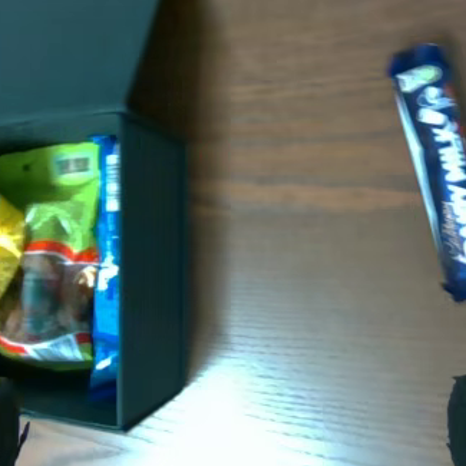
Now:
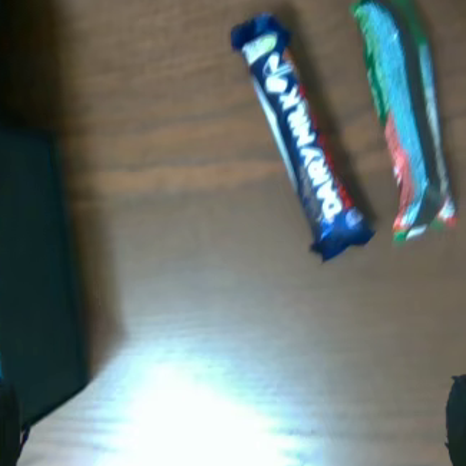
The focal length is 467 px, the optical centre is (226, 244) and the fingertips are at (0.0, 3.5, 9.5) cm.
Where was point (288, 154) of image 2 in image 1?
[430, 187]
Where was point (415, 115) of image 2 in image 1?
out of view
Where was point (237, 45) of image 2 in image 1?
[391, 72]
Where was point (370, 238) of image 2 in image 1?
out of view
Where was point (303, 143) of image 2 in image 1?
[453, 179]
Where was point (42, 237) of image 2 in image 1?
[164, 237]
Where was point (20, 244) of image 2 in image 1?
[147, 243]
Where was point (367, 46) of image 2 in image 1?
out of view
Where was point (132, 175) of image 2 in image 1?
[258, 188]
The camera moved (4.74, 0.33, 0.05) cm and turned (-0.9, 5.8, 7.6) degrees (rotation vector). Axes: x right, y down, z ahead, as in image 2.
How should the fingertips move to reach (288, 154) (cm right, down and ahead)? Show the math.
Same point in image 1: (430, 187)
Lens distortion: small
Corrected for the turn = (430, 187) rotated by (0.9, -5.8, -7.6) degrees = (367, 159)
Parallax in x = 367 - 288 = 79 px
Pixels from centre = 367 - 226 = 141 px
Depth = (focal length * move right - pixels from centre * move ahead) / parallax = (467 * 4.74 - 141 * 0.05) / 79 = (2213.58 - 7.05) / 79 = 2206.53 / 79 = 27.9 cm
Right of the camera = (x - centre x) * depth / focal length = (288 - 226) * 27.9 / 467 = 3.7 cm
Down from the camera = (y - centre y) * depth / focal length = (154 - 244) * 27.9 / 467 = -5.4 cm
Offset = (right, down, depth) - fingertips = (3.7, -5.4, 27.9) - (0.0, 3.5, 9.5) = (3.7, -8.9, 18.4) cm
Between the fingers? no
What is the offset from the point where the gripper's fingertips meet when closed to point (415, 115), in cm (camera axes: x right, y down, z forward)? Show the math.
Same point in image 1: out of view, so can't triangulate
Depth ≈ 24.0 cm
Right of the camera = (x - centre x) * depth / focal length = (415 - 226) * 24.0 / 467 = 9.7 cm
Down from the camera = (y - centre y) * depth / focal length = (115 - 244) * 24.0 / 467 = -6.6 cm
Offset = (right, down, depth) - fingertips = (9.7, -6.6, 24.0) - (0.0, 3.5, 9.5) = (9.7, -10.1, 14.5) cm
Between the fingers? no
